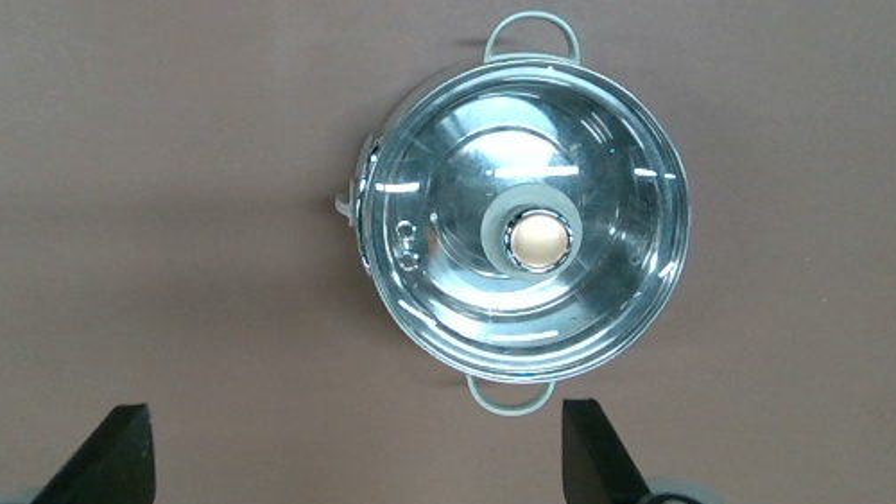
Operator: Distance the end effector must still advance to draw even with the steel pot at (516, 207), in centimetres? Answer in JSON.
Robot: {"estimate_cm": 30.7}
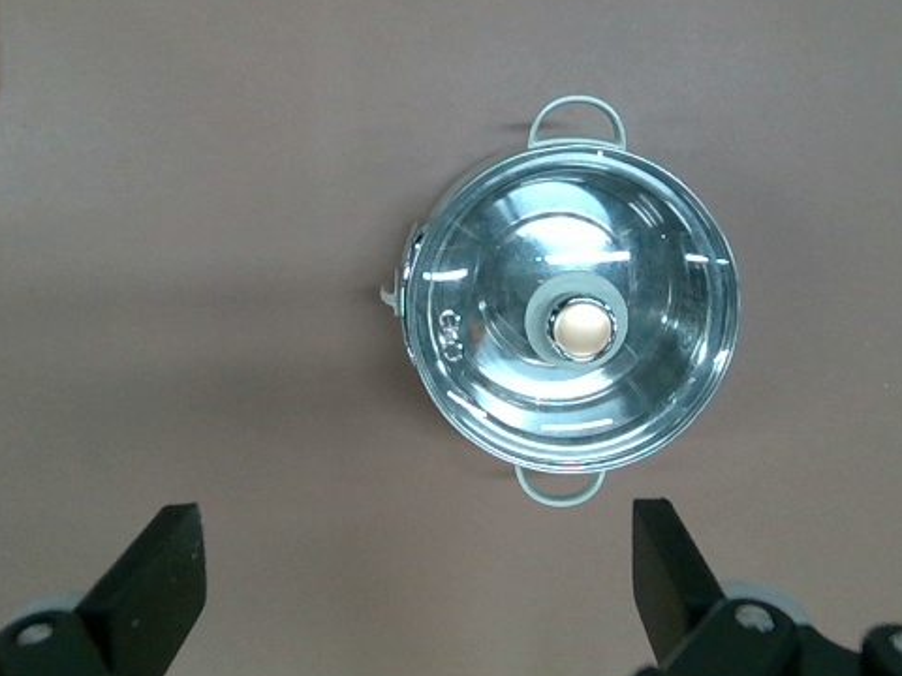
Operator: Distance the end effector must still advance to draw even with the pot at (564, 297), in centimetres? Answer in JSON.
Robot: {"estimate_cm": 32.3}
